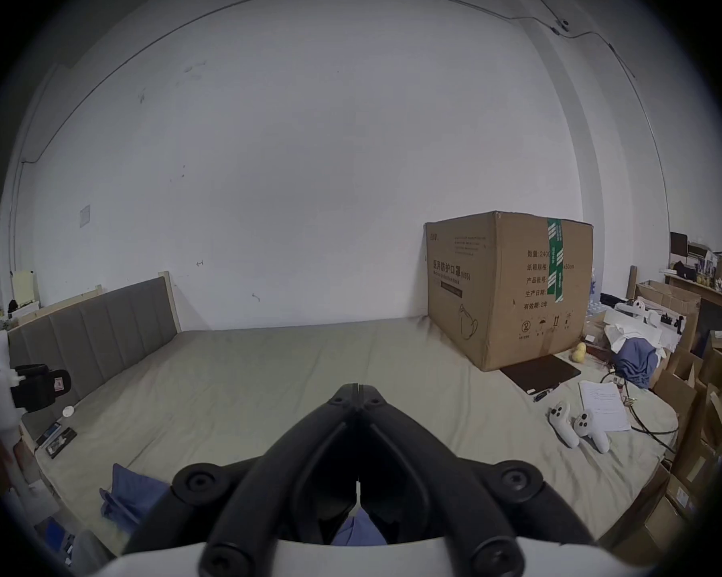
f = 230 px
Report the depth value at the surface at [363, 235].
112 cm
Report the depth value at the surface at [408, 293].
120 cm
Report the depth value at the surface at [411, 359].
76 cm
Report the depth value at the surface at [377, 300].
119 cm
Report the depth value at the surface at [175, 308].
111 cm
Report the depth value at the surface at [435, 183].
107 cm
